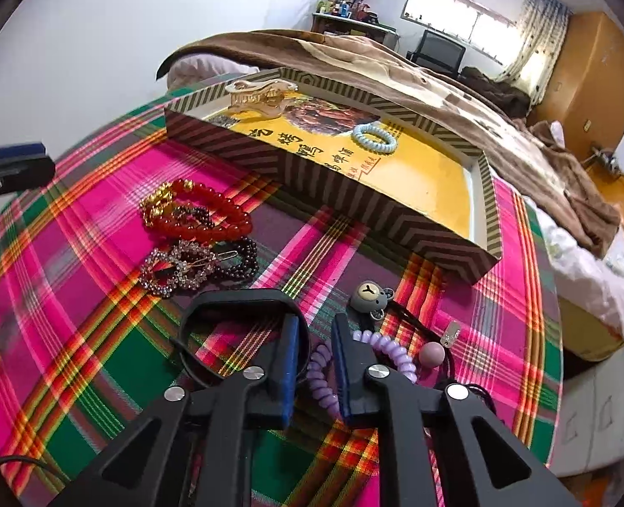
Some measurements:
straight-line distance the surface at (502, 109) to the surface at (175, 254)	2.429 m
further back: the surface at (502, 109) or the surface at (291, 473)	the surface at (502, 109)
the surface at (300, 281) distance from lens	0.151 m
lens-to-surface at (175, 254) distance	0.128 m
the surface at (463, 243) camera range	0.155 m
deeper of the surface at (156, 258) and the surface at (369, 390)	the surface at (156, 258)
